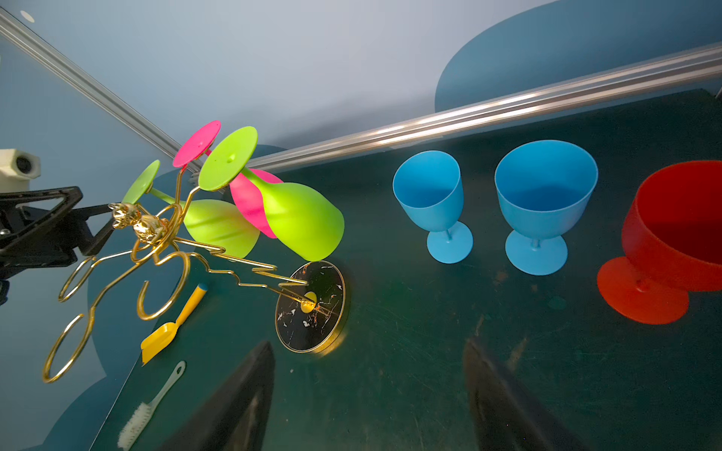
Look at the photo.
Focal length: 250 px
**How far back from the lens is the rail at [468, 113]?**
It's 45.9 cm away.

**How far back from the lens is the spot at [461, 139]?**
It's 53.4 cm away.

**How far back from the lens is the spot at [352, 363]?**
It's 40.3 cm away.

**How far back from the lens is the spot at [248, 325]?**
It's 53.8 cm away.

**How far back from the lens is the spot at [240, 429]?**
It's 7.6 cm away.

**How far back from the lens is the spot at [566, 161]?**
It's 26.8 cm away.

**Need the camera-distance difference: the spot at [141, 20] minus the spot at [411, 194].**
That's about 12.2 cm.

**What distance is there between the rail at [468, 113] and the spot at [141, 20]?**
63.4 cm or so.

